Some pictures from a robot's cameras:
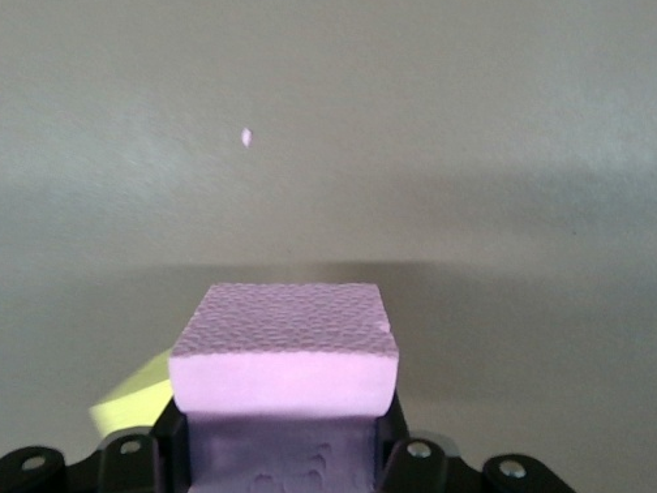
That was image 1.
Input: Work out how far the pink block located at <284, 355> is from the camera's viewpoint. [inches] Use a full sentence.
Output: The camera is separated from the pink block located at <284, 355> by 5 inches.
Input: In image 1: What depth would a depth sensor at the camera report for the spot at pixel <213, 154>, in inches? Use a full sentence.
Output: From the lens, the spot at pixel <213, 154> is about 10 inches away.
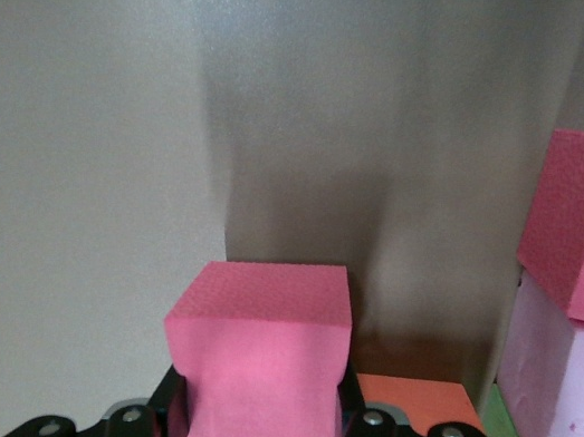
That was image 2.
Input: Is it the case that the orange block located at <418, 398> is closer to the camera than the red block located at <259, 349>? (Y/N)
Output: N
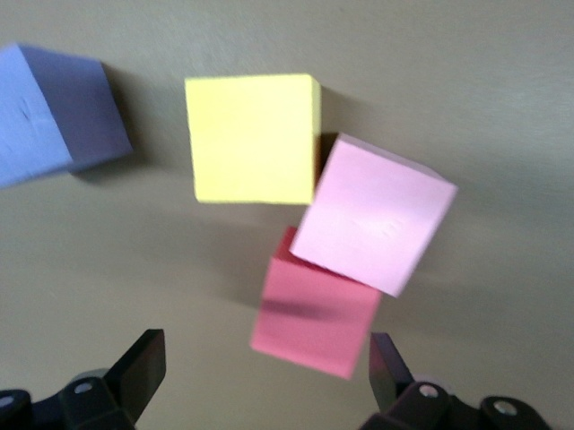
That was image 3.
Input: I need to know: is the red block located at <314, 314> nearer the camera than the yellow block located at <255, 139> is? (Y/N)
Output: N
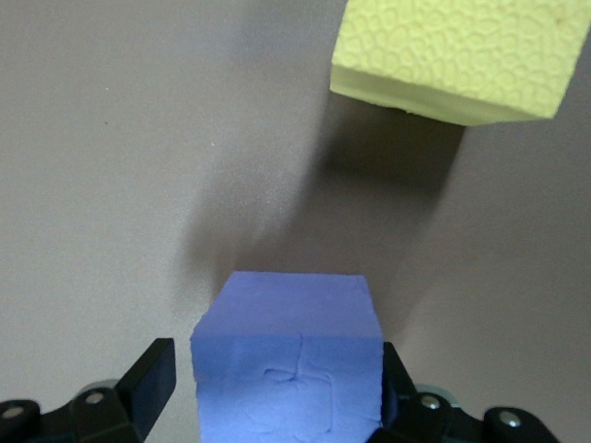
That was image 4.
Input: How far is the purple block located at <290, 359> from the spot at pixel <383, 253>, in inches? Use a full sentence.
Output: distance from the purple block located at <290, 359> to the spot at pixel <383, 253> is roughly 3 inches
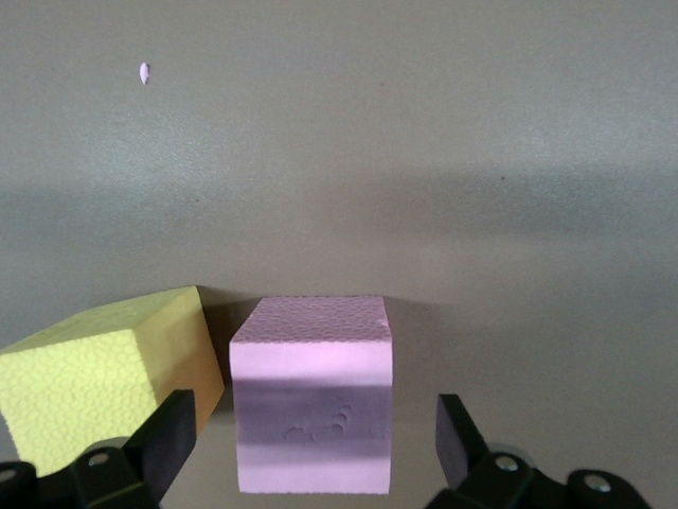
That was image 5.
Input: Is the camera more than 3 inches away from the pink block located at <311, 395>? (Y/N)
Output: Y
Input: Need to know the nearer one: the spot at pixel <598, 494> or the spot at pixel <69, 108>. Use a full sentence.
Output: Of the spot at pixel <598, 494> and the spot at pixel <69, 108>, the one in front from the camera's view is the spot at pixel <598, 494>.
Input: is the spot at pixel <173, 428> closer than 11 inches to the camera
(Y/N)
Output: Y
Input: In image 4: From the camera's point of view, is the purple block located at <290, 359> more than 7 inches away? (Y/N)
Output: N
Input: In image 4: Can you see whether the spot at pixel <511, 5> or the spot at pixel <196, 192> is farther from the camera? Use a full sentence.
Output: Out of the spot at pixel <511, 5> and the spot at pixel <196, 192>, the one further from the camera is the spot at pixel <196, 192>.
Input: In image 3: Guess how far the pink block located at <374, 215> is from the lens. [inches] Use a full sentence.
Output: The scene depth at the pink block located at <374, 215> is 7 inches.
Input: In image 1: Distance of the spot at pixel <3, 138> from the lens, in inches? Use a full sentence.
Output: From the lens, the spot at pixel <3, 138> is about 10 inches away.
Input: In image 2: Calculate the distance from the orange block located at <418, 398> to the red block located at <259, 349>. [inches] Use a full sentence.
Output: Between the orange block located at <418, 398> and the red block located at <259, 349>, the distance is 4 inches.
